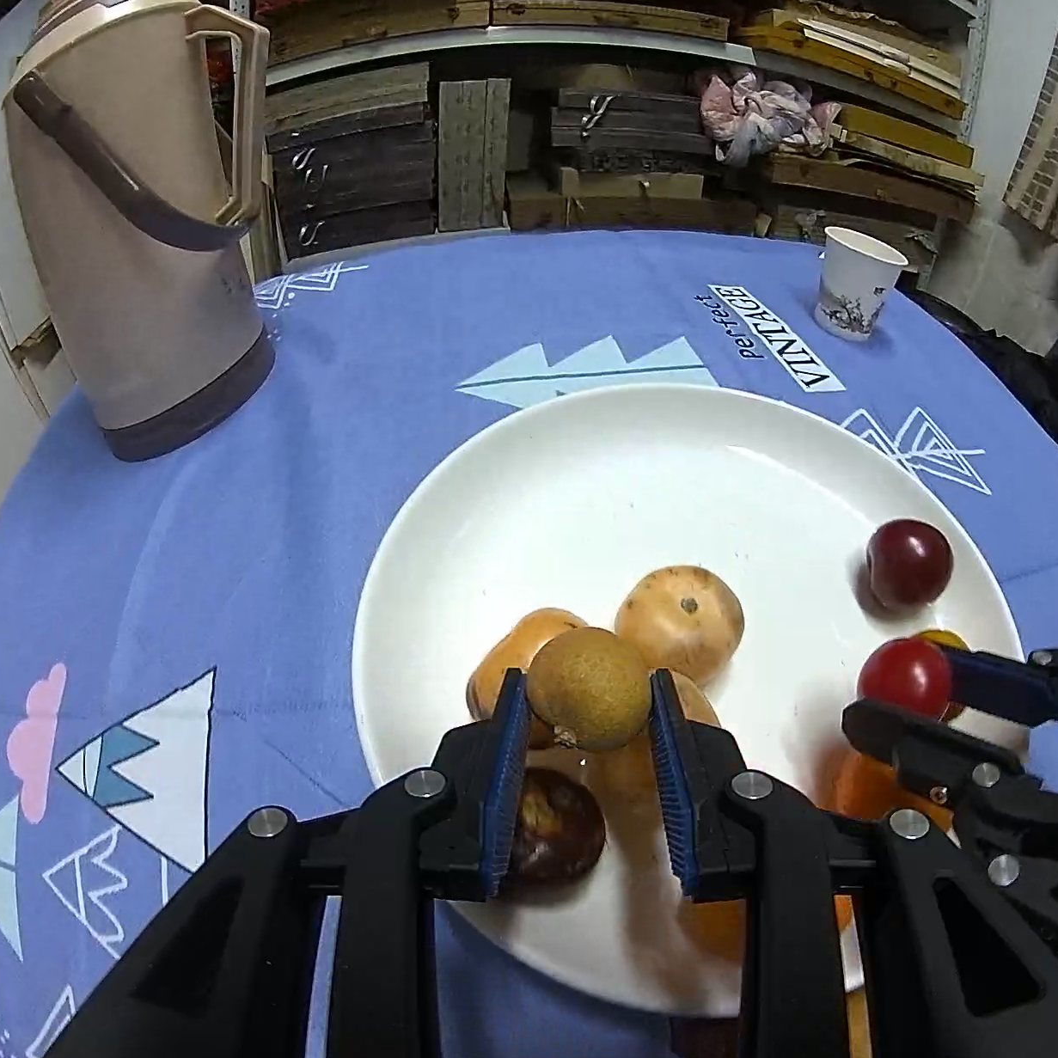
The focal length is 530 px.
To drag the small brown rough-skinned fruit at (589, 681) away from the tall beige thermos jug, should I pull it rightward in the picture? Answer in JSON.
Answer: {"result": "yes"}
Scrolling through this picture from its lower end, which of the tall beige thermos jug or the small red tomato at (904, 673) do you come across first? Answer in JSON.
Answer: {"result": "the small red tomato"}
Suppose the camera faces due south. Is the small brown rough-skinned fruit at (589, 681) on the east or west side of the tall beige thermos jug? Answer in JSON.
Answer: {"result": "west"}
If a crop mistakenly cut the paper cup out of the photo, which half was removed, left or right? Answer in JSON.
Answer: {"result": "right"}
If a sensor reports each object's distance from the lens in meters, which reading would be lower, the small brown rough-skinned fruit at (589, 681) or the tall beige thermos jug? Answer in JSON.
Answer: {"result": "the small brown rough-skinned fruit"}
